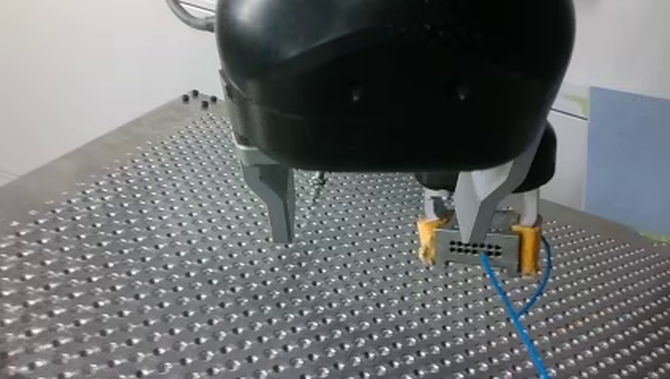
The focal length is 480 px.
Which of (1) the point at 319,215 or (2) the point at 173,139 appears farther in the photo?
(2) the point at 173,139

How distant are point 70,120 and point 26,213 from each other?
1119mm

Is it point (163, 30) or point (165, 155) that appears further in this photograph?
point (163, 30)

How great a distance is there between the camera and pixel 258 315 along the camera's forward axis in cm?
38.1

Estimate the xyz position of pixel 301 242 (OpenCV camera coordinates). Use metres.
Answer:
(-0.039, 0.038, 0.478)

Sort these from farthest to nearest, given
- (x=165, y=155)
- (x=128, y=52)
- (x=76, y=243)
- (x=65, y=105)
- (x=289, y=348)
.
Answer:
(x=65, y=105)
(x=128, y=52)
(x=165, y=155)
(x=76, y=243)
(x=289, y=348)

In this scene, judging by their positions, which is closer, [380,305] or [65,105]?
[380,305]

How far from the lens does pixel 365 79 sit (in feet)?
0.251

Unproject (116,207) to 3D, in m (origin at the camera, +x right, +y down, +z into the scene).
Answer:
(-0.212, 0.003, 0.457)

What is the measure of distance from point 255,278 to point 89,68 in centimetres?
114.0

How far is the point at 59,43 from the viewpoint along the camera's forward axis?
127.4cm

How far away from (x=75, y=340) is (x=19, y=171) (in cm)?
147.6

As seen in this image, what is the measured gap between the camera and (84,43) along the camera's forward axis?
49.34 inches

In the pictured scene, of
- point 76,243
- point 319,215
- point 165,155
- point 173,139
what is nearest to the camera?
point 76,243

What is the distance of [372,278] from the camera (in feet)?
1.496

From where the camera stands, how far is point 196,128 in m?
0.643

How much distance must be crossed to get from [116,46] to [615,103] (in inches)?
47.68

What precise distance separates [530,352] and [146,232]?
0.354 meters

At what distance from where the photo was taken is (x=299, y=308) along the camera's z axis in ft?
1.306

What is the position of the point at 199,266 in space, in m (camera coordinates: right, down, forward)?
(-0.121, 0.053, 0.414)

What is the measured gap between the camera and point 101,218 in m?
0.438

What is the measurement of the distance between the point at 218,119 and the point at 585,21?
2.765ft

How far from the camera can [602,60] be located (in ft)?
3.550
